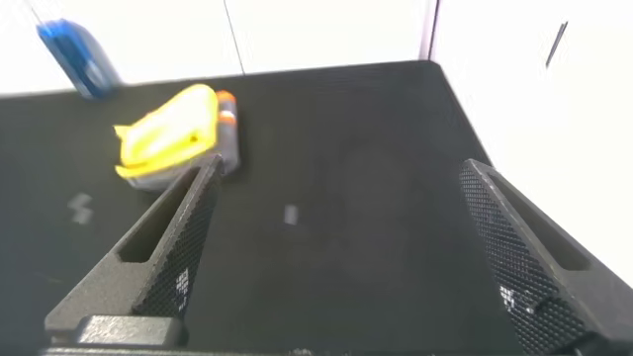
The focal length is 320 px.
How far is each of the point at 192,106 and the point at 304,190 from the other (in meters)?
0.222

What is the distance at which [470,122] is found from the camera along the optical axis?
21.27 inches

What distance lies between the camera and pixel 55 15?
26.70 inches

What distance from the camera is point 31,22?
0.688 meters

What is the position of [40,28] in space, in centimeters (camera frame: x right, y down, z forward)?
(-55.0, -30.8, 63.8)

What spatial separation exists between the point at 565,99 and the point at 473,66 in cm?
22.5

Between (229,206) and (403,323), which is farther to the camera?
(229,206)

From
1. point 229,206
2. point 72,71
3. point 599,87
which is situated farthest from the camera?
point 72,71

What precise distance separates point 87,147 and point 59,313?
659 millimetres

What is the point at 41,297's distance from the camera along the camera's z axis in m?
0.387

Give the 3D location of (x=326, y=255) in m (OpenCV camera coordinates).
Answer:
(0.015, 0.089, 0.384)

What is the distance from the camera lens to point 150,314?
0.247 feet

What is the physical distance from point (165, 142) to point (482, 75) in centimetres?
48.4

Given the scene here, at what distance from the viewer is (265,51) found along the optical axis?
2.419 ft

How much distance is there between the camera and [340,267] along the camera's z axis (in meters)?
0.372

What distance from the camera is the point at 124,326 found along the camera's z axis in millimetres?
66

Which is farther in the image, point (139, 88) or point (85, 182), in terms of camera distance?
point (139, 88)

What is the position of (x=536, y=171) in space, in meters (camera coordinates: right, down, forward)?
(0.264, -0.012, 0.378)

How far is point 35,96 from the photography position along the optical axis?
793 mm

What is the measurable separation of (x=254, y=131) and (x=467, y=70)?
383 millimetres

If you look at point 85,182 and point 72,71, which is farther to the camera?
point 72,71

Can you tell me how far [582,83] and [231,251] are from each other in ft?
1.349

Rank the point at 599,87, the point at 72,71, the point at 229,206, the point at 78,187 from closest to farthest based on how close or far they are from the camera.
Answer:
the point at 599,87 < the point at 229,206 < the point at 78,187 < the point at 72,71
